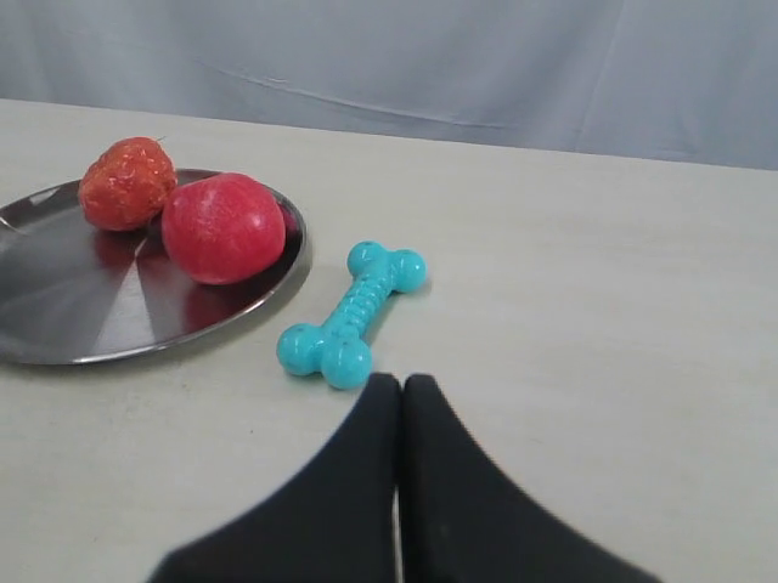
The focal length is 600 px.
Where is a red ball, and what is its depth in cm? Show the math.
Position in the image: (223, 219)
Opposite edges: (166, 247), (281, 211)
Apparent span = √((281 - 166)² + (247 - 211)²) = 121 px
Physical span ≈ 8.3 cm
Depth = focal length · physical span / apparent span = 600 · 8.3 / 121 = 41.2 cm
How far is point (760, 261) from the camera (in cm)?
49.7
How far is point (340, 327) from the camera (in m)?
0.378
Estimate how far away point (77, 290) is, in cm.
43.6
